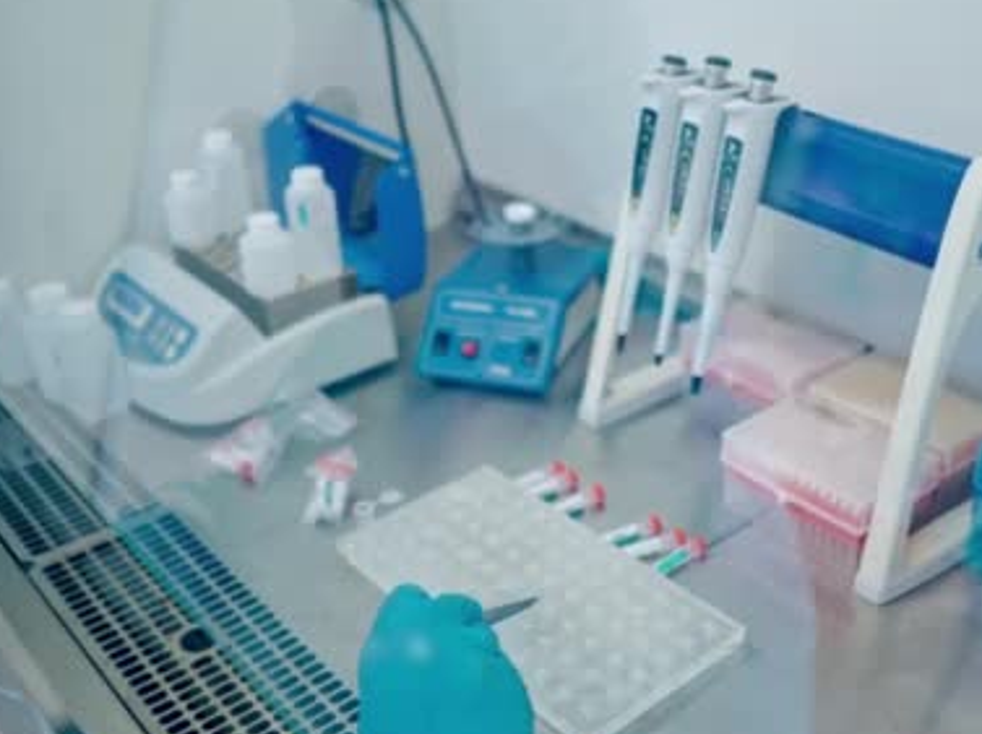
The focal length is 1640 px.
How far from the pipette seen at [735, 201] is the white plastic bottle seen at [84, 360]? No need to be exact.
46 cm
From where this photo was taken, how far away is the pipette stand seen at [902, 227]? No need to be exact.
The pipette stand seen at [902, 227] sits about 97 cm away.
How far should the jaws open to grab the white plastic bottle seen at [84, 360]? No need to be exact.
Just about 4 cm.
